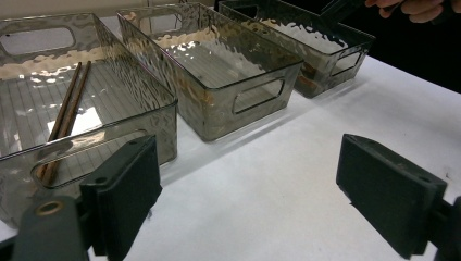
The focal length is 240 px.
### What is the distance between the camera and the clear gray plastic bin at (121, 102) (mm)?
about 316 millimeters

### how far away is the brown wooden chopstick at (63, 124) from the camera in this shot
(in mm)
about 270 millimeters

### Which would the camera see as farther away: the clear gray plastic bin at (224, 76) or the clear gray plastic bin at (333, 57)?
the clear gray plastic bin at (224, 76)

